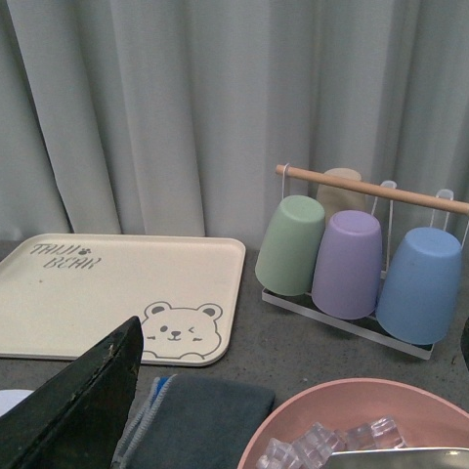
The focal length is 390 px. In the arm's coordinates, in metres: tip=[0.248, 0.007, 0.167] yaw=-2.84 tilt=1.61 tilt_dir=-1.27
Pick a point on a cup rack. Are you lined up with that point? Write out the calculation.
Cup rack: at (369, 186)
Going straight down, the gripper lands: below the picture
Gap right in the picture ≈ 0.119 m
Gap up in the picture ≈ 0.365 m
Picture right, in the arm's axes = (cos(yaw), sin(yaw)) = (cos(-2.84), sin(-2.84)) = (-0.955, -0.297)
Picture up, in the arm's axes = (-sin(yaw), cos(yaw)) = (0.297, -0.955)
Move = gap right * picture right + gap up * picture up = 0.119 * (-0.955, -0.297) + 0.365 * (0.297, -0.955) = (-0.005, -0.384) m
Target = tip + move = (0.248, 0.007) + (-0.005, -0.384) = (0.243, -0.377) m
Length of the move = sqrt((-0.005)^2 + (-0.384)^2) = 0.384 m
Lined up (within 0.02 m)? 0.384 >= 0.02, so no
